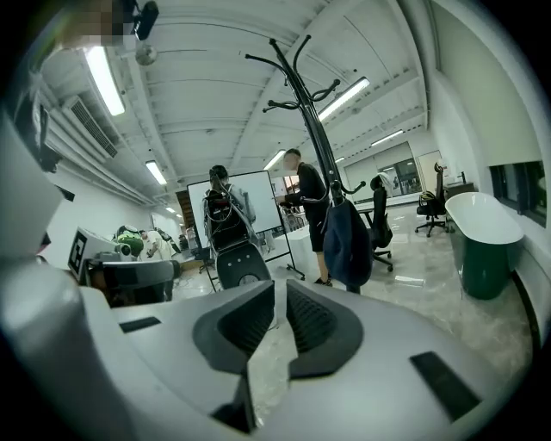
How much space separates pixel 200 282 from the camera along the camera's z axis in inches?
99.66

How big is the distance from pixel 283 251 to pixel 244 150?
8.766ft

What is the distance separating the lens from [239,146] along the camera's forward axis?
115.31 inches

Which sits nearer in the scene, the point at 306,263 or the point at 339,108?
the point at 306,263

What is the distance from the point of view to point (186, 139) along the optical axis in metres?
2.149

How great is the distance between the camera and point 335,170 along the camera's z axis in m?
0.376

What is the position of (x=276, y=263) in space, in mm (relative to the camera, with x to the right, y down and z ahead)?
(16, 969, 2635)

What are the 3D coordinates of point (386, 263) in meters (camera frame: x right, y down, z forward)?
(1.390, 0.584, 1.304)

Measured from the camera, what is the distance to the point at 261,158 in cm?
414.5

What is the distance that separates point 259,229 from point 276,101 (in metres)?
2.244

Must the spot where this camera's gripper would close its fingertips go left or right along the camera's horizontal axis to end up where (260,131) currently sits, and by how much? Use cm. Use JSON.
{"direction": "left", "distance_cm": 35.8}

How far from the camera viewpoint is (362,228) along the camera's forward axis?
11.02 inches

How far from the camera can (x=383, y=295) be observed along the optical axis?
3.161 feet

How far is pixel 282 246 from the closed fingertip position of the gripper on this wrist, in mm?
2134

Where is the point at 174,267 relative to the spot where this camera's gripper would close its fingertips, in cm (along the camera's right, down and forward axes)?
(-11.5, 0.6, 2.0)

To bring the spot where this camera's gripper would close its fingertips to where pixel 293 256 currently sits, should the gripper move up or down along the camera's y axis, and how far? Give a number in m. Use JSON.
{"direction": "down", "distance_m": 0.571}

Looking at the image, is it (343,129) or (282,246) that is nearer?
(282,246)

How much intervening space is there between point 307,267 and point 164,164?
3969 millimetres

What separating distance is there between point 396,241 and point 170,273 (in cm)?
292.6

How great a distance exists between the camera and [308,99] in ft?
1.189

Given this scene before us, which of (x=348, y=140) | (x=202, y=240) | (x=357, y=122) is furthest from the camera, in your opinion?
(x=348, y=140)

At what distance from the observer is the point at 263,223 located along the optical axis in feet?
5.934

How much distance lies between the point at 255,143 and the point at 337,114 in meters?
2.225

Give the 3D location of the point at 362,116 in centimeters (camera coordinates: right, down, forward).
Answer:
(229.4, -267.2, 253.7)

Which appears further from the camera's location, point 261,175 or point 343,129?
point 343,129

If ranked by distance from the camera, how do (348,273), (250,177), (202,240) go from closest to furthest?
(348,273) < (202,240) < (250,177)

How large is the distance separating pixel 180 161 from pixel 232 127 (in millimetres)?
1706
